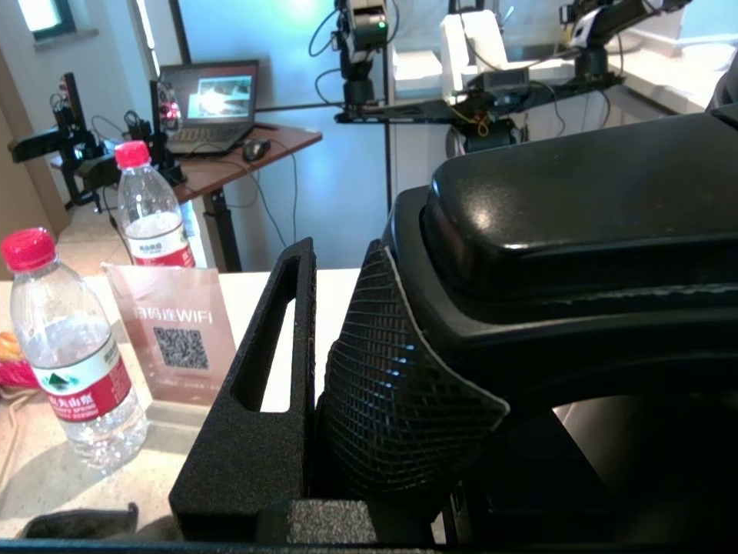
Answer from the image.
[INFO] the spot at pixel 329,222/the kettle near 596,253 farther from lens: The spot at pixel 329,222.
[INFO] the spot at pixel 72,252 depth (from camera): 238.3 cm.
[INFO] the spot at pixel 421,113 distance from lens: 138.4 cm.
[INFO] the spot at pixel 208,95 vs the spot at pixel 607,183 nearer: The spot at pixel 607,183.
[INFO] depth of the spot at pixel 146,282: 38.0 cm.
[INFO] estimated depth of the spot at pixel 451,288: 6.5 cm.
